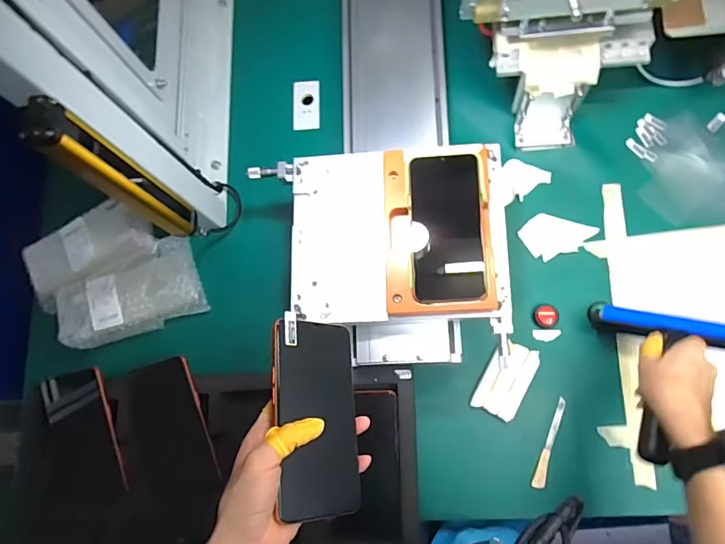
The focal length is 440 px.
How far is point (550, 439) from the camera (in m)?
0.555
